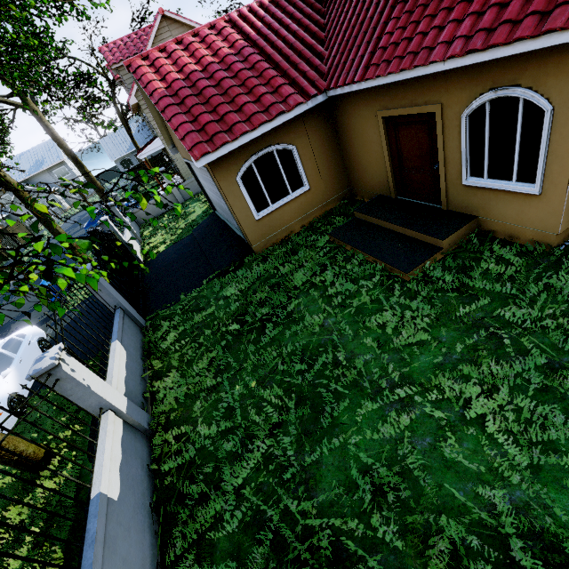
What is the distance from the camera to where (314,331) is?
5.75m

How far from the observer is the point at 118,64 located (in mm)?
17875

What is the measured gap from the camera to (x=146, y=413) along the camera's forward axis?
5.69 meters

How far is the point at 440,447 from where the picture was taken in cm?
362

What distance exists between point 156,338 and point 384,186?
7641 millimetres

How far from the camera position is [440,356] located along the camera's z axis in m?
4.37

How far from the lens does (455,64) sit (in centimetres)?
448

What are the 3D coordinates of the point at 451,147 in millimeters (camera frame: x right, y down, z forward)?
(3307, -2725, 5645)

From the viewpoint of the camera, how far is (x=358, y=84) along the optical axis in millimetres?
6402

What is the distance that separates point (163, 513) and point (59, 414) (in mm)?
4556

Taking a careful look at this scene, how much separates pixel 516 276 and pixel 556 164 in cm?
182

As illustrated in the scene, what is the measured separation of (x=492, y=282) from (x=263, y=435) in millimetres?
4772

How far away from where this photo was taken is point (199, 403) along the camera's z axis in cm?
581

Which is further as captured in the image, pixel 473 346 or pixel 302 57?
pixel 302 57

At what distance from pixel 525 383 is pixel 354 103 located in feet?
23.1

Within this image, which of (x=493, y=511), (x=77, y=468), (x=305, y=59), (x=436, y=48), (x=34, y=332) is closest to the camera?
(x=493, y=511)

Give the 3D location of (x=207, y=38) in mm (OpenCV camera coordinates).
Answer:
(-2247, -7183, 8312)

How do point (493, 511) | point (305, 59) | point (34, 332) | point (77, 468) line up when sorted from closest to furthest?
point (493, 511) → point (77, 468) → point (305, 59) → point (34, 332)

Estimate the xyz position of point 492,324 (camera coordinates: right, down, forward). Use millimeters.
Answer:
(3315, 629, 4523)

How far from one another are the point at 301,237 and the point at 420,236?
3.59 meters

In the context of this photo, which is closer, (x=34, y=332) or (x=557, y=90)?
(x=557, y=90)

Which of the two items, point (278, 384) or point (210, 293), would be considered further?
point (210, 293)

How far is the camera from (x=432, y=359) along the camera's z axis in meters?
4.46
